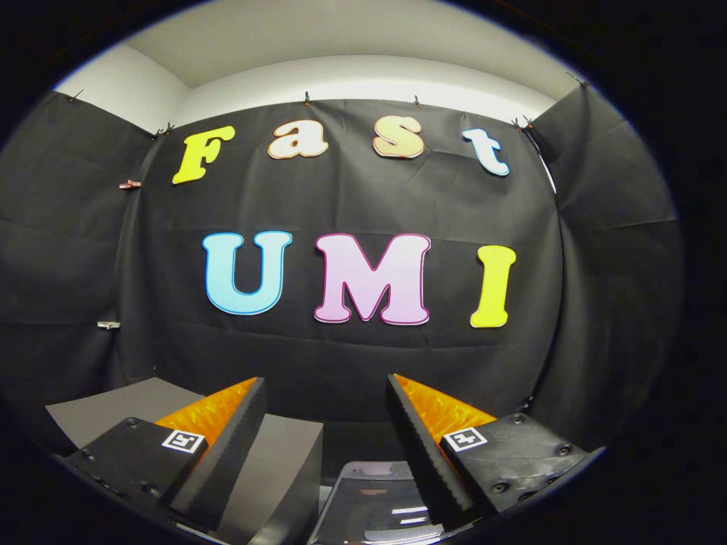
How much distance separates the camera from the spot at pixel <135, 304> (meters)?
0.735 meters.
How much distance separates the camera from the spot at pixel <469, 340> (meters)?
0.764 meters.
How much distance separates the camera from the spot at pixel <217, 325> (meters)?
0.760 meters.
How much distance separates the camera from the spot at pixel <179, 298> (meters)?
0.765 meters.
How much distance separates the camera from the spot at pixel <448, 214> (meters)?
0.805 meters.
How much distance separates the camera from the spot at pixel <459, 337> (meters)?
0.765 meters.
